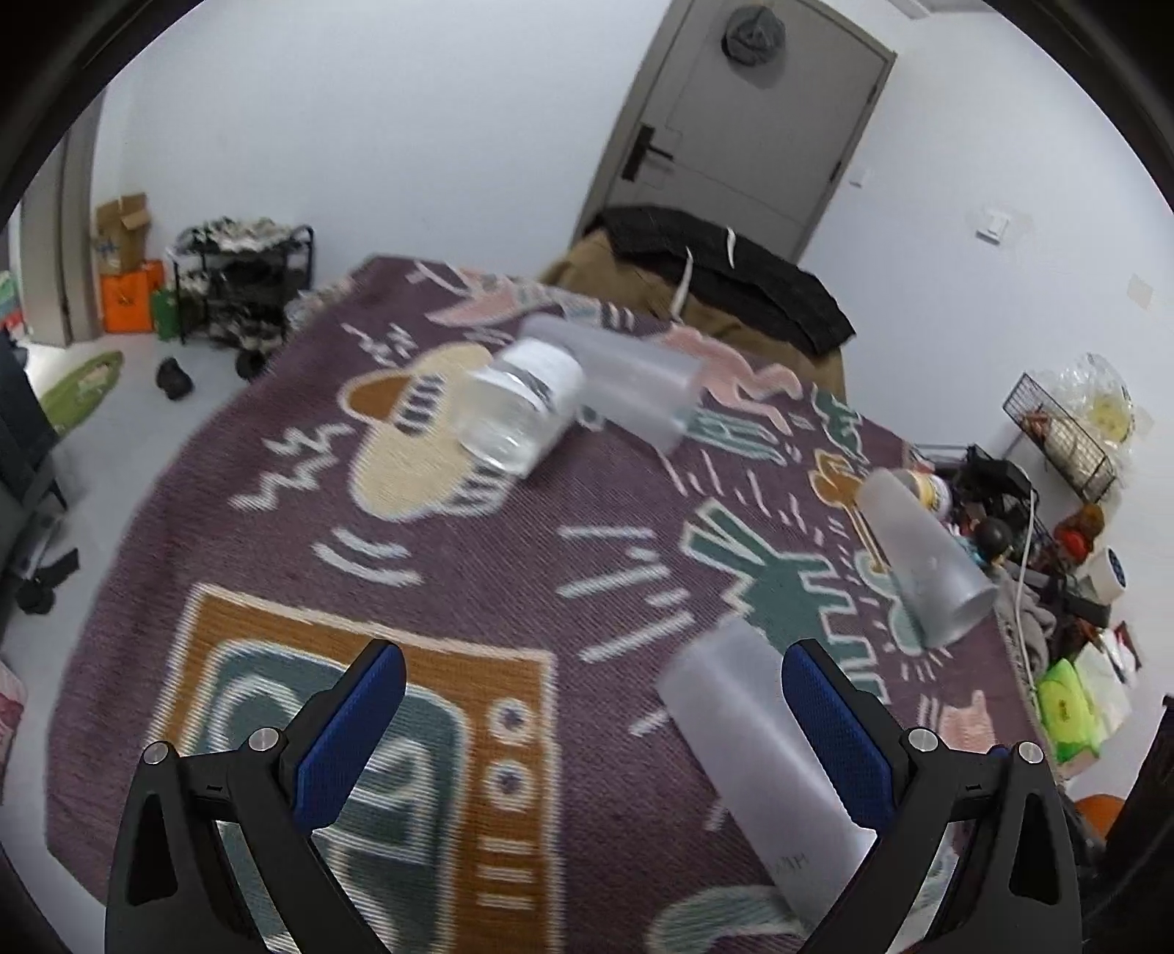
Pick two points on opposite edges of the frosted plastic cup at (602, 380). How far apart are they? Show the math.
Physical size ≈ 6.6 cm
Opposite edges: (587, 407), (629, 336)
Apparent size = √((629 - 587)² + (407 - 336)²) = 82 px
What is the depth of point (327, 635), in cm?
17.7
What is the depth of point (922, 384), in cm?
95.7
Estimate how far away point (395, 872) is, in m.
0.118
